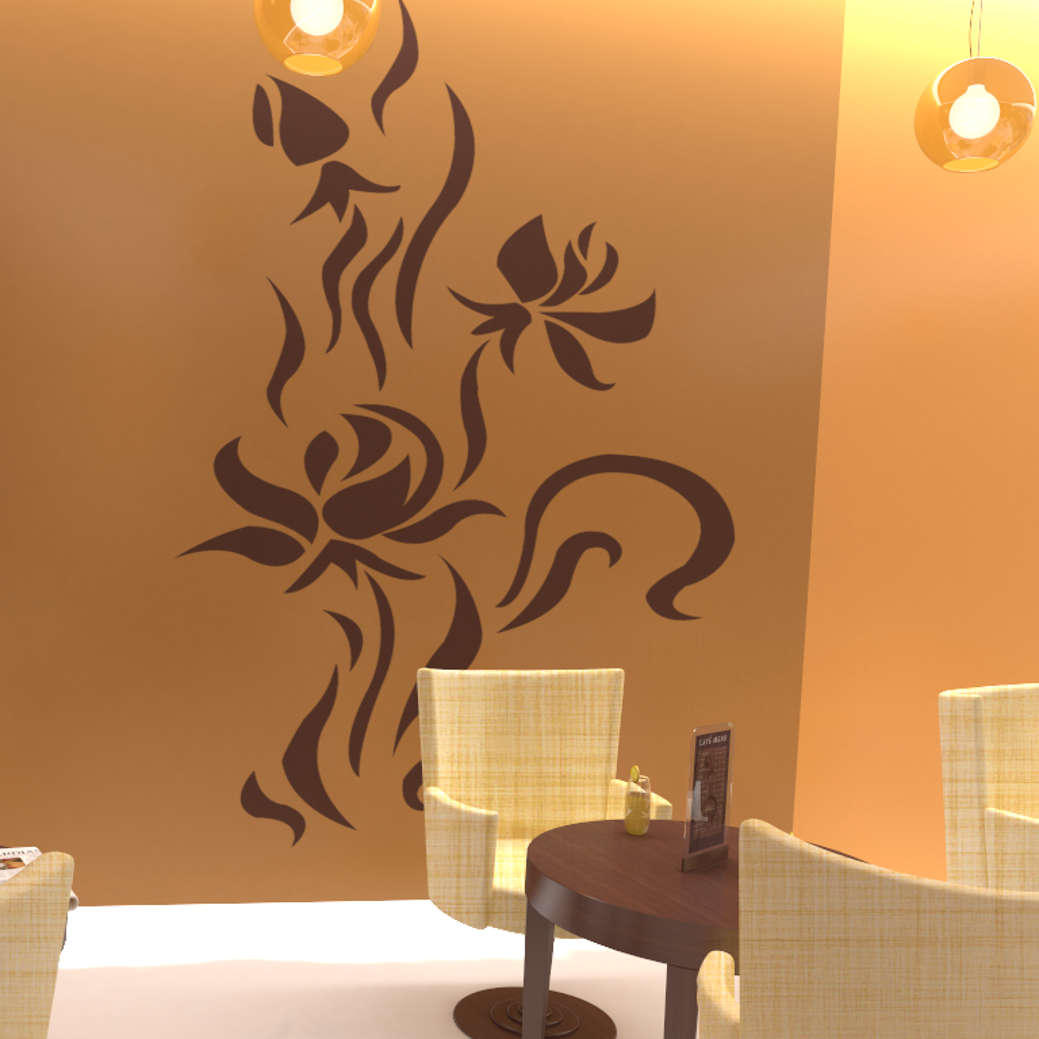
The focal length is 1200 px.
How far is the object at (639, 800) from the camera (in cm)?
311.2
